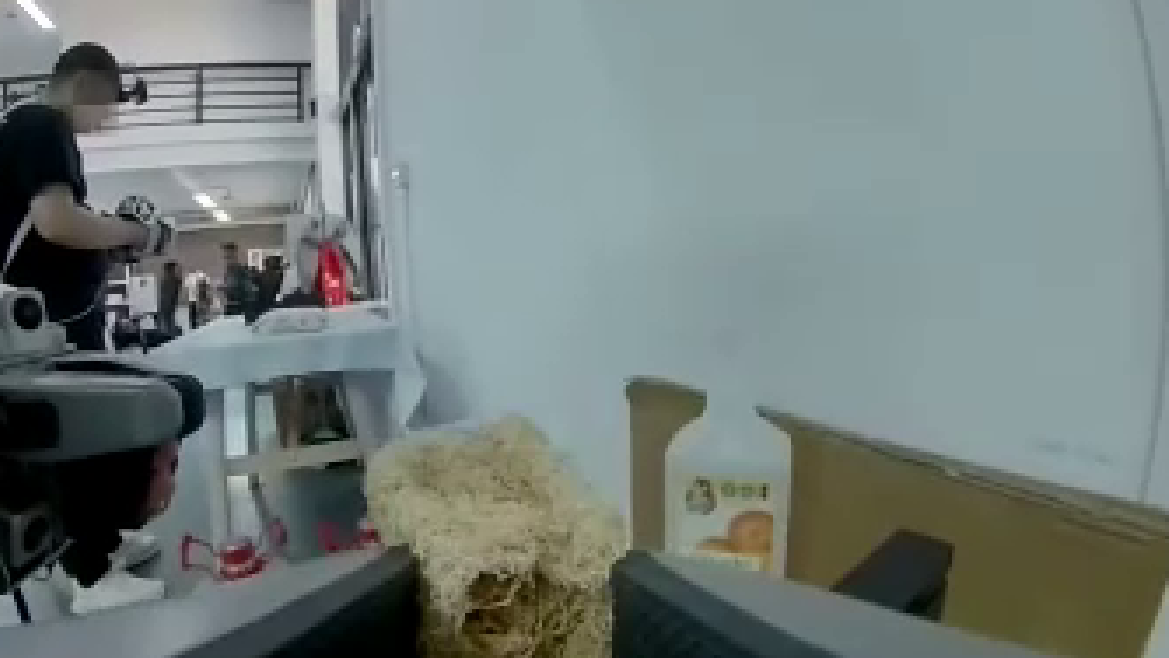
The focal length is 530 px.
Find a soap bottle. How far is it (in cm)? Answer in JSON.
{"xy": [726, 460], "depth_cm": 37.0}
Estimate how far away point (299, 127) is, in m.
6.450
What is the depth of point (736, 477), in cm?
36.5
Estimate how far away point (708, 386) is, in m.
0.598
